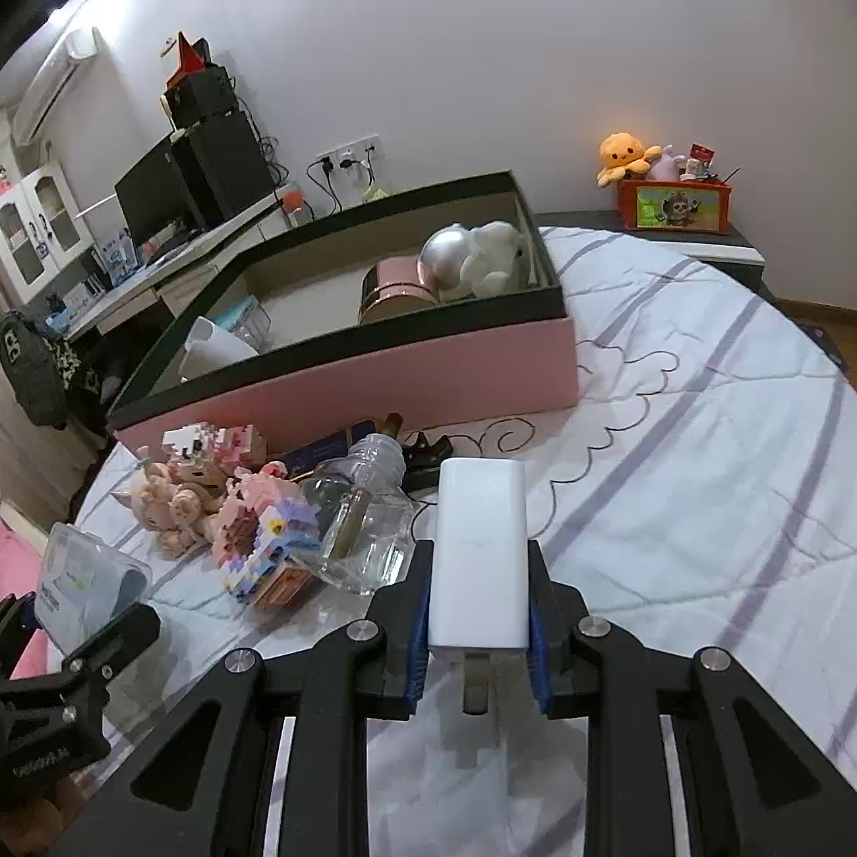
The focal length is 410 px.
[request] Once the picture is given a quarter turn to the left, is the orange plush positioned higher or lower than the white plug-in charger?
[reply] higher
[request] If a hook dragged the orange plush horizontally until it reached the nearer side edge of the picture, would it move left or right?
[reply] right
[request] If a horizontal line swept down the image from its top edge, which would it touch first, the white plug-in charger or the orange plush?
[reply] the orange plush
